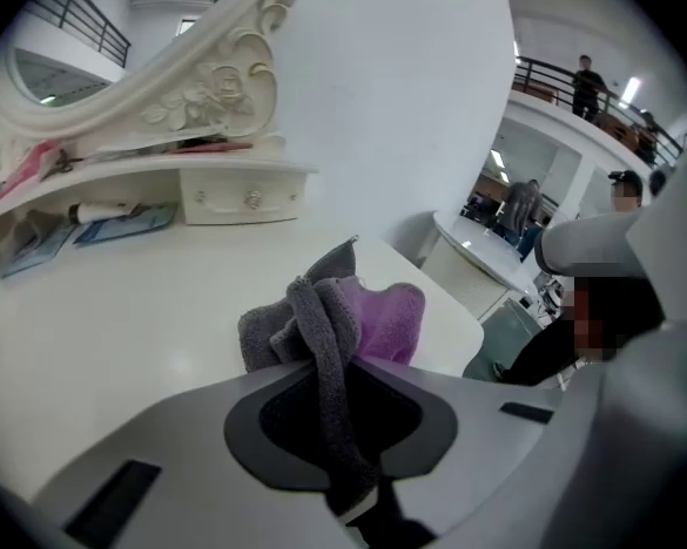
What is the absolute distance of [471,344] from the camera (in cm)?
18.0

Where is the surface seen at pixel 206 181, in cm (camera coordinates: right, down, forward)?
(-16.1, -11.1, 16.1)

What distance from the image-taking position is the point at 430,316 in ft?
0.643

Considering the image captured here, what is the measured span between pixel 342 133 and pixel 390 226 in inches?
17.78

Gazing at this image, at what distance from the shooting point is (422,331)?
173mm

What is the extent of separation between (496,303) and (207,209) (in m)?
0.904

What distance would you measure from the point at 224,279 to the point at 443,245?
0.770 m

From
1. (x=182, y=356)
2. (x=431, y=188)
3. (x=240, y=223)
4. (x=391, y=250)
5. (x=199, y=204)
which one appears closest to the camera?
(x=182, y=356)

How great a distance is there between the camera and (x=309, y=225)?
278 mm

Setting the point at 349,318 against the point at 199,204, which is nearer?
the point at 349,318

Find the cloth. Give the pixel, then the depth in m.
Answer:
[347, 317], 0.103 m

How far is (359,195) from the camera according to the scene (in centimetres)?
52.4

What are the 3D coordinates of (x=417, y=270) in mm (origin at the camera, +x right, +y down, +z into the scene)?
(118, -6, 274)

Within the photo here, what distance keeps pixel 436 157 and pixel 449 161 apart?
13.7 cm

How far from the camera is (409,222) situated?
31.83 inches

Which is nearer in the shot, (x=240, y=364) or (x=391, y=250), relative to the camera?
(x=240, y=364)

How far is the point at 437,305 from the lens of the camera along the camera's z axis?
0.710 feet

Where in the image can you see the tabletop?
(101, 326)

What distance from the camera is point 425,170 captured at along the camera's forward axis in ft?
2.063
